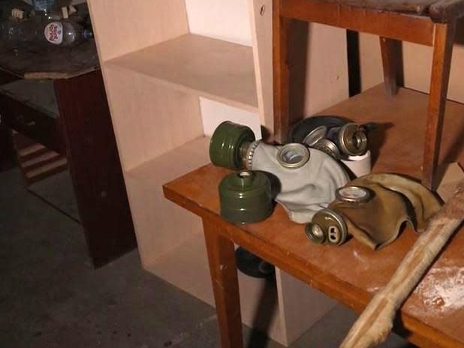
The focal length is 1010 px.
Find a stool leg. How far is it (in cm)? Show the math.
Position in the image: (438, 99)
Edge pixels: (429, 187), (445, 24)
Size in the image = sqrt((445 - 429)^2 + (187 - 24)^2) = 164 px
Physical size ≈ 35.2 cm
Distance = focal length * physical size / size in the image = 1010 * 35.2 / 164 = 216.8 cm
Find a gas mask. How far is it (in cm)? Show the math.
Position in the image: (281, 168)
Edge pixels: (212, 135), (334, 195)
Size in the image = sqrt((334 - 212)^2 + (195 - 135)^2) = 136 px
Physical size ≈ 30.1 cm
Distance = focal length * physical size / size in the image = 1010 * 30.1 / 136 = 223.5 cm
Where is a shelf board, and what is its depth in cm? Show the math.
Position in the image: (200, 68)
Edge pixels: (105, 62), (254, 80)
Size in the image = sqrt((254 - 105)^2 + (80 - 62)^2) = 150 px
Physical size ≈ 40.9 cm
Distance = focal length * physical size / size in the image = 1010 * 40.9 / 150 = 275.4 cm
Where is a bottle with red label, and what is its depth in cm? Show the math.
Position in the image: (66, 33)
Edge pixels: (43, 31), (93, 35)
Size in the image = sqrt((93 - 43)^2 + (35 - 31)^2) = 50 px
Physical size ≈ 15.4 cm
Distance = focal length * physical size / size in the image = 1010 * 15.4 / 50 = 311.1 cm
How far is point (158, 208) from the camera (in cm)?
314.7
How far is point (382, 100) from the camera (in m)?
2.739
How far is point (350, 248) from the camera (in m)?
2.089
